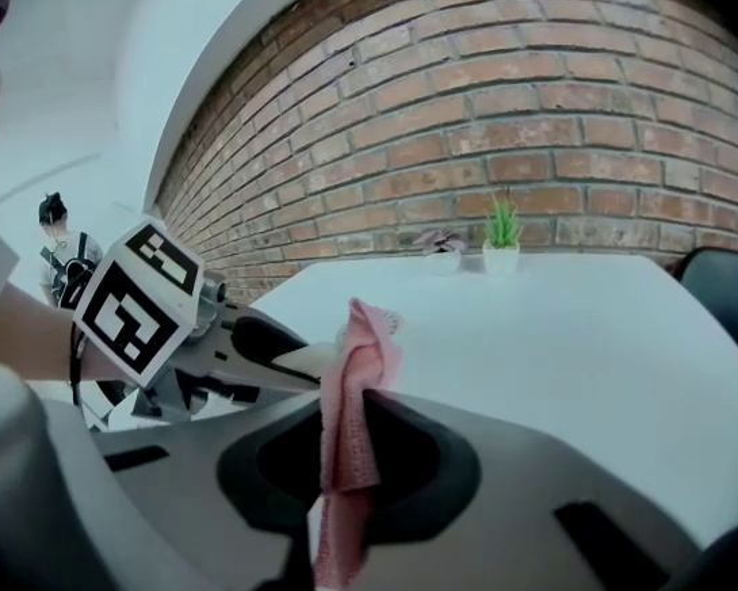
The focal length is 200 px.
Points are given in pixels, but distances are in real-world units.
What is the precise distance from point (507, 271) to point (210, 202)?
108.0cm

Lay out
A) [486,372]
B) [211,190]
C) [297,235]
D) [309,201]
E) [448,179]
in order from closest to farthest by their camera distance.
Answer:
[486,372] < [448,179] < [309,201] < [297,235] < [211,190]

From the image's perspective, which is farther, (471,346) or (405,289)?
(405,289)

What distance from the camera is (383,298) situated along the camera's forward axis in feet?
1.050

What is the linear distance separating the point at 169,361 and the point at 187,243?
155.1cm

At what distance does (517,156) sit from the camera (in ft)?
0.862

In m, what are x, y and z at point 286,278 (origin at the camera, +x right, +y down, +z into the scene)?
(-0.302, -0.061, 0.709)

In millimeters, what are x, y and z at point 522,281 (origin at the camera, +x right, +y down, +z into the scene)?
(224, -19, 264)

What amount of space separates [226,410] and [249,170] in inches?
26.32

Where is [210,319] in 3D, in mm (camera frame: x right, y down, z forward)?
(-114, 18, 123)

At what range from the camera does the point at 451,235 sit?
30.5 cm

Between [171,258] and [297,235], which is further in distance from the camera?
[297,235]

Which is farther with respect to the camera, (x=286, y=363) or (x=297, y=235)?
(x=297, y=235)

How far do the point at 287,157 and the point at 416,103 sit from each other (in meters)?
0.348

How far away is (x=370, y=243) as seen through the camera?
1.574 ft

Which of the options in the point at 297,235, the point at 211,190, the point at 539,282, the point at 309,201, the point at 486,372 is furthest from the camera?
the point at 211,190

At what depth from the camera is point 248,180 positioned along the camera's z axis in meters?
0.550

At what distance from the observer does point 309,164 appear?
1.433 ft

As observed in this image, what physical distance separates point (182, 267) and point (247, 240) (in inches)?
28.60

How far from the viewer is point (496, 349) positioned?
0.597 feet

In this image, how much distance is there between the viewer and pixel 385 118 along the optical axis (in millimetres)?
318

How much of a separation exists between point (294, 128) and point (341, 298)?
1.453 feet

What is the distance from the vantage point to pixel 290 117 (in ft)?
1.257
